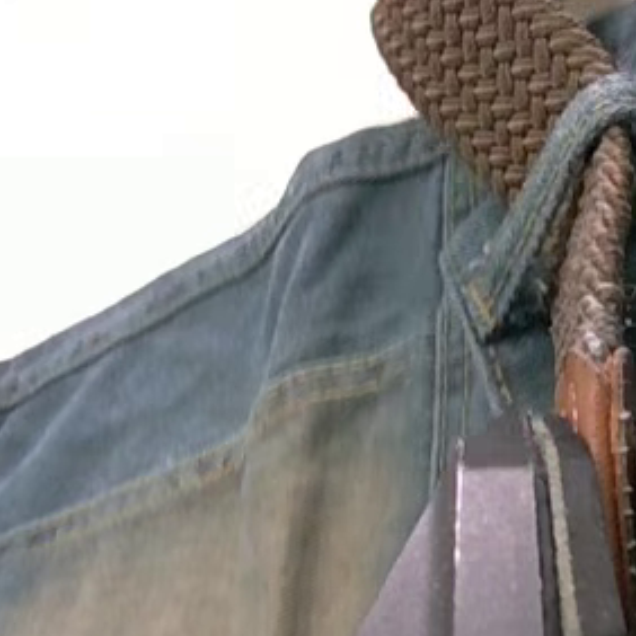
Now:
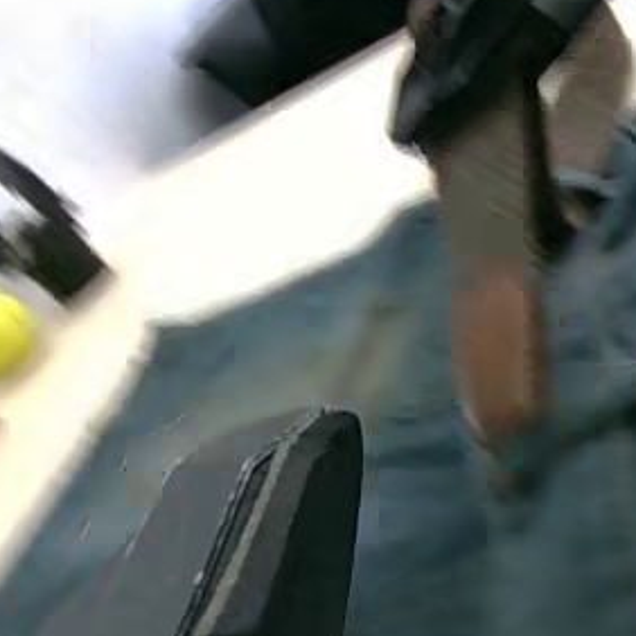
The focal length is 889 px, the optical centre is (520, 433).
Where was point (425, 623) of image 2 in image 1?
out of view
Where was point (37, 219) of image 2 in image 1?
out of view
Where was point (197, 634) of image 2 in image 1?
on the gripper
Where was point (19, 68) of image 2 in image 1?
out of view
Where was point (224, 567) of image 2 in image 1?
on the gripper
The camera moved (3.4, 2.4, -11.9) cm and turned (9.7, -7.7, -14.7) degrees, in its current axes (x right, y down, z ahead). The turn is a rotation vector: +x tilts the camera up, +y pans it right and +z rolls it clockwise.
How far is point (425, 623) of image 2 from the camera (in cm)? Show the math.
Match in image 1: out of view, so can't triangulate
Depth by eye ≈ 24.3 cm
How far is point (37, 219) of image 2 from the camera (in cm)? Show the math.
Match in image 1: out of view, so can't triangulate
Depth by eye ≈ 68.8 cm
